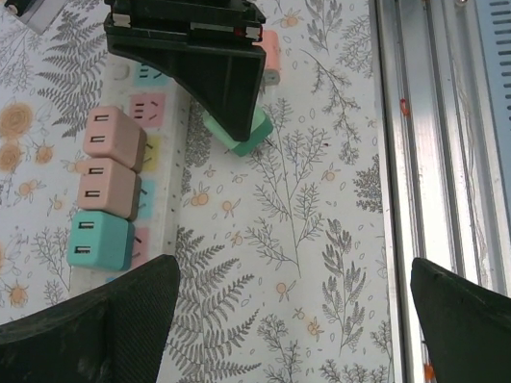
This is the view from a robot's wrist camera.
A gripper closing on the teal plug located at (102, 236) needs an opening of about 4.6cm.
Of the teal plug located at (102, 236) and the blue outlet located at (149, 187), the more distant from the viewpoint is the blue outlet.
